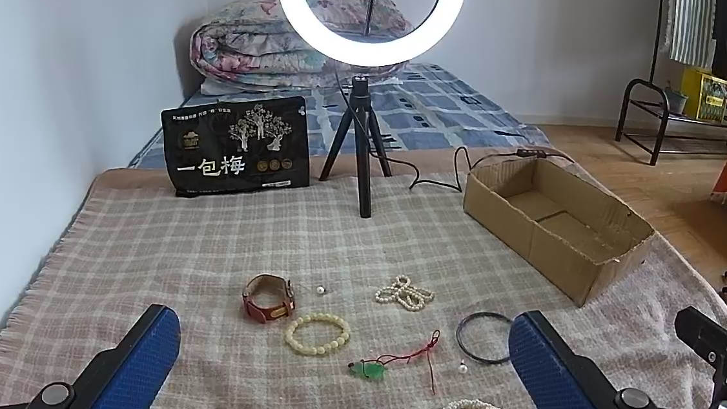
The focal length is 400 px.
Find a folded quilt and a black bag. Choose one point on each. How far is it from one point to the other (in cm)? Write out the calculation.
Folded quilt: at (276, 42), depth ≈ 120.3 cm
Black bag: at (237, 155), depth ≈ 61.8 cm
Gap across the image ≈ 43.5 cm
Depth gap = 120.3 - 61.8 = 58.5 cm
Distance = √(gap across the image² + depth gap²) = √(43.5² + 58.5²) = 72.9 cm
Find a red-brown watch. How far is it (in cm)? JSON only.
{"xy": [269, 299], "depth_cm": 42.9}
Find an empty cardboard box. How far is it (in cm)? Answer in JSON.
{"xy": [556, 213], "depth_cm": 56.3}
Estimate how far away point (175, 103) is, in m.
1.151
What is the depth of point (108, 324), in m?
0.367
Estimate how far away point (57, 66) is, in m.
0.506
